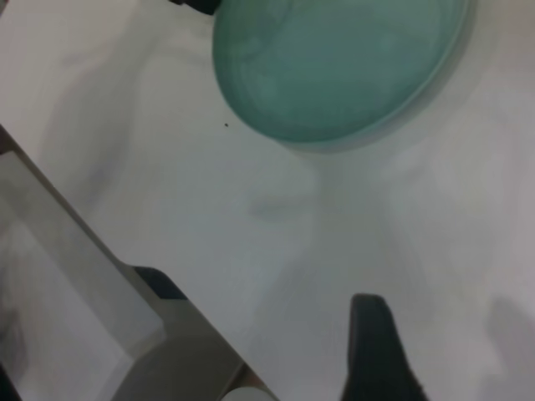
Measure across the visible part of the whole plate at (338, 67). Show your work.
Actual size ≈ 17.4 cm
Opposite edges: (215, 74), (438, 74)
Size in the image = 438 - 215 = 223 px
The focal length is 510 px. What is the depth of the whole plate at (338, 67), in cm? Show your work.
Distance = focal length × actual size / size in the image = 510 × 17.4 / 223 = 39.8 cm
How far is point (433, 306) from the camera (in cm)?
31.9
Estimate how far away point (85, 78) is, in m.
0.544
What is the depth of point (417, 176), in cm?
33.8
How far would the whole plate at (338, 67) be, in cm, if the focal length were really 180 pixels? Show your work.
Distance = focal length × actual size / size in the image = 180 × 17.4 / 223 = 14.0 cm
